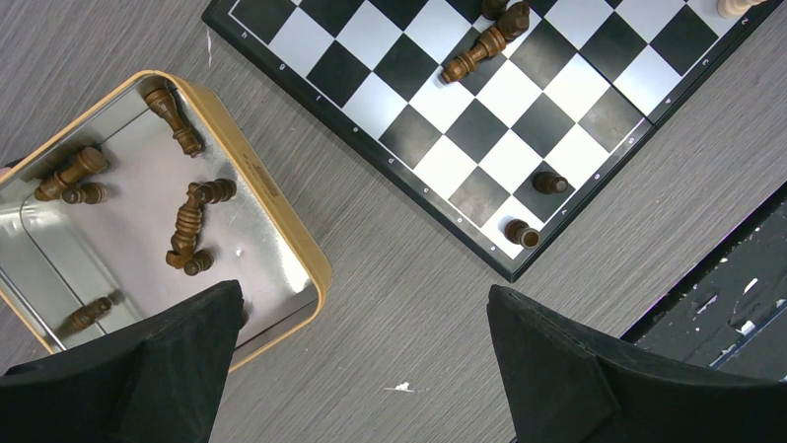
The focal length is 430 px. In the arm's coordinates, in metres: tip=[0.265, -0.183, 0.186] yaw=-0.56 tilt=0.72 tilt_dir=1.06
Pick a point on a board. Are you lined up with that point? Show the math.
Board: pixel (557, 108)
Spot straight below the gripper: (376, 227)
Error right in the image ~ 0.121 m
Error up in the image ~ 0.083 m
Image right, in the arm's axes = (cos(yaw), sin(yaw)) = (cos(-0.56), sin(-0.56)) = (0.847, -0.531)
Image up, in the arm's axes = (-sin(yaw), cos(yaw)) = (0.531, 0.847)
Move = error right * image right + error up * image up = 0.121 * (0.847, -0.531) + 0.083 * (0.531, 0.847) = (0.147, 0.006) m
Goal = tip + move = (0.265, -0.183) + (0.147, 0.006) = (0.412, -0.177) m
Length of the move = sqrt(0.147**2 + 0.006**2) = 0.147 m
Lined up (within 0.02 m)? 0.147 >= 0.02, so no
